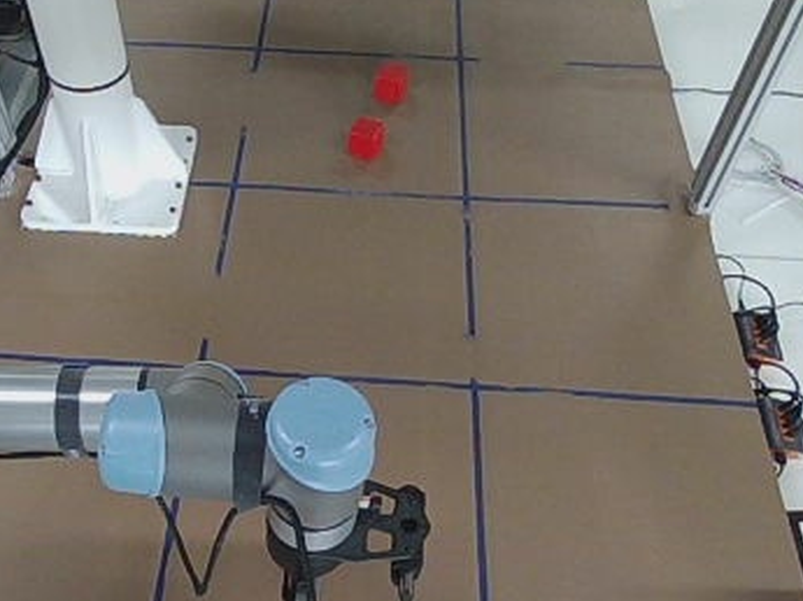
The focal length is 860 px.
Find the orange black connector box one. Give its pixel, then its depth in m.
(757, 327), 1.385 m
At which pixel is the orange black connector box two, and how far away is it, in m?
(780, 408), 1.298 m
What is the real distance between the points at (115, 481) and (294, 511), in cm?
13.2
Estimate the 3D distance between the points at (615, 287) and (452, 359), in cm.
30.4
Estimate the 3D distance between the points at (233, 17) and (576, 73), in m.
0.701
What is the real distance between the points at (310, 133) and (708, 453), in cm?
87.1
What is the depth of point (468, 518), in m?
1.118
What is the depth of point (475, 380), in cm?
125.0
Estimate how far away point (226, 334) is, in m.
1.297
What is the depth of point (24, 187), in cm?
145.9
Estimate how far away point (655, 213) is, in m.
1.449
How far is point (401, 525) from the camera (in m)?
0.719
